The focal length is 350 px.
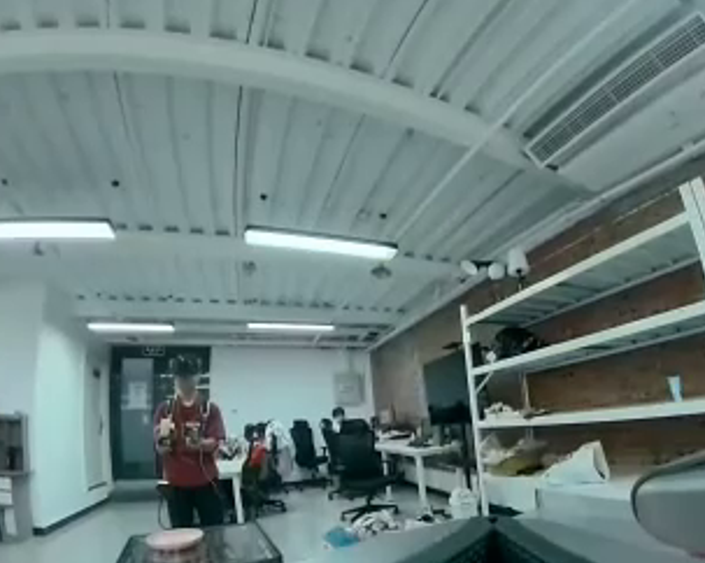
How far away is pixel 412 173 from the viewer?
8.620 feet

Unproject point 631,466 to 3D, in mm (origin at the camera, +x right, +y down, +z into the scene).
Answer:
(1649, 1130, 1474)

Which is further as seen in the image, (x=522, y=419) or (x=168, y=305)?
(x=168, y=305)

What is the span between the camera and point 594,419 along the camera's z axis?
1.365 meters

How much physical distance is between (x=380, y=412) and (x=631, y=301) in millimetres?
4234

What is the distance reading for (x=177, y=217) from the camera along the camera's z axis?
316.5 centimetres

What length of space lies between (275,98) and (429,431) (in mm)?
3583

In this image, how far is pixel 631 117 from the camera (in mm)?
1396

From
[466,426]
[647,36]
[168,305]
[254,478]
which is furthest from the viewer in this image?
[168,305]

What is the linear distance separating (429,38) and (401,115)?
0.416 meters

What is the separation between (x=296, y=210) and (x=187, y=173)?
90.0 cm

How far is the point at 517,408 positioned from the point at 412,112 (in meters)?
2.431

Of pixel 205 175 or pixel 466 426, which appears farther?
pixel 466 426

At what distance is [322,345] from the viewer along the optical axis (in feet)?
18.915

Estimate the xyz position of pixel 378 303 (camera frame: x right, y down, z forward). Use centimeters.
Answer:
(36.8, 32.4, 532.5)

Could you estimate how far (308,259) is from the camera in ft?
12.960

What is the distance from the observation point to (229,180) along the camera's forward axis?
9.001 feet

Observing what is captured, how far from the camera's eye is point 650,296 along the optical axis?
164.4 cm

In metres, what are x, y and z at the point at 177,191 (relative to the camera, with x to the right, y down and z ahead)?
(-1.371, -0.705, 2.834)

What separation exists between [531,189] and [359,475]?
11.195 ft

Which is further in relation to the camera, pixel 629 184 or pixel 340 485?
pixel 340 485

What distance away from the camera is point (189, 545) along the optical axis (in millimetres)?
1216

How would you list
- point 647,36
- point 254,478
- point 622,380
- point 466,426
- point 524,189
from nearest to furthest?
point 647,36 < point 622,380 < point 524,189 < point 466,426 < point 254,478
